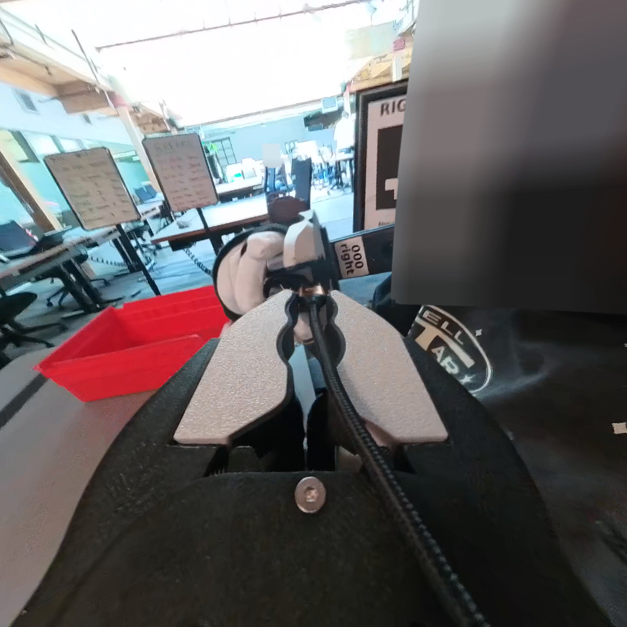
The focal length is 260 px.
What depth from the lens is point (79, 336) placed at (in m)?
0.517

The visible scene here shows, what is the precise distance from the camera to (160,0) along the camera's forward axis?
3632 mm

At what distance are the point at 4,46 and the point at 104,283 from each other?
3.579 metres

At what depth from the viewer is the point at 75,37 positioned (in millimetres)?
3975

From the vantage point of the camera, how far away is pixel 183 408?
70 mm

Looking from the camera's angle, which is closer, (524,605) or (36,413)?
(524,605)

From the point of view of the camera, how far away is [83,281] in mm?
2856

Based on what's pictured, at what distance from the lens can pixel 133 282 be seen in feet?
11.548

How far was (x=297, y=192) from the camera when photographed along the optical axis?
7.261 ft

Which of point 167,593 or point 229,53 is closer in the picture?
point 167,593

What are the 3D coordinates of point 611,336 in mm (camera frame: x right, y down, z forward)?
(192, 15, 170)

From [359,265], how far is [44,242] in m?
2.959

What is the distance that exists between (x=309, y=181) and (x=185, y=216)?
44.37 inches

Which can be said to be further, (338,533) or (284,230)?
(284,230)

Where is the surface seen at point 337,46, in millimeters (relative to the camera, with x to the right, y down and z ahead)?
(440, -4889, 4818)

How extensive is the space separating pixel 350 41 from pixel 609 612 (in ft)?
22.769

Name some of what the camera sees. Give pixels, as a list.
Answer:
- braided cable (342, 400)

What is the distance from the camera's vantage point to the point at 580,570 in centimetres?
14.4
